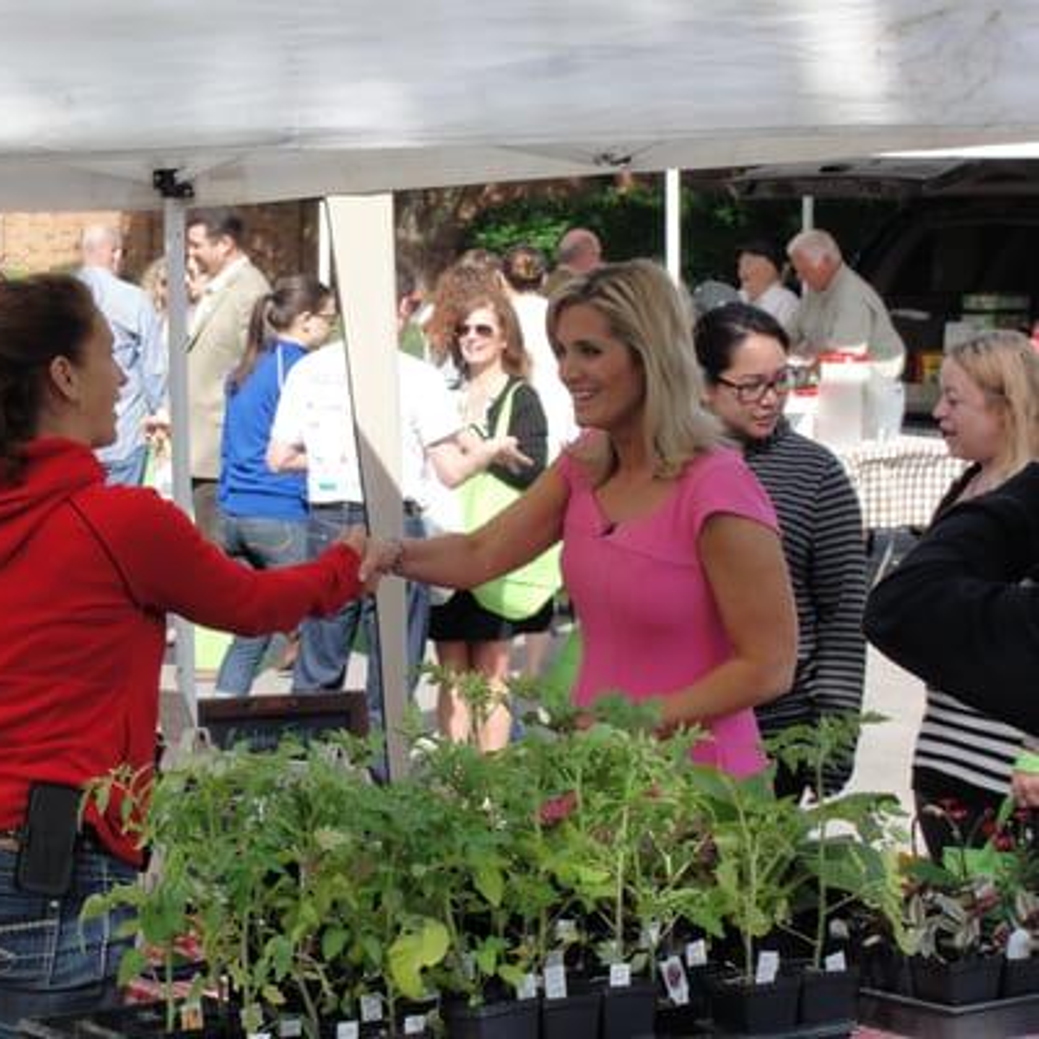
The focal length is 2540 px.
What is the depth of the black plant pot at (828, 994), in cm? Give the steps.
Edge pixels: (798, 1000), (857, 1000)
Physical size ≈ 7.3 cm
Apparent size = 857 − 798 = 59 px
Depth = focal length × physical size / apparent size = 2540 × 7.3 / 59 = 314.3 cm
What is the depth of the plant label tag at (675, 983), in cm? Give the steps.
Edge pixels: (668, 956), (681, 1006)
Physical size ≈ 6.4 cm
Apparent size = √((681 − 668)² + (1006 − 956)²) = 52 px
Depth = focal length × physical size / apparent size = 2540 × 6.4 / 52 = 312.6 cm
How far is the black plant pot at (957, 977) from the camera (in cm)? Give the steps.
Edge pixels: (910, 981), (1002, 978)
Physical size ≈ 11.6 cm
Apparent size = √((1002 − 910)² + (981 − 978)²) = 92 px
Depth = focal length × physical size / apparent size = 2540 × 11.6 / 92 = 320.3 cm
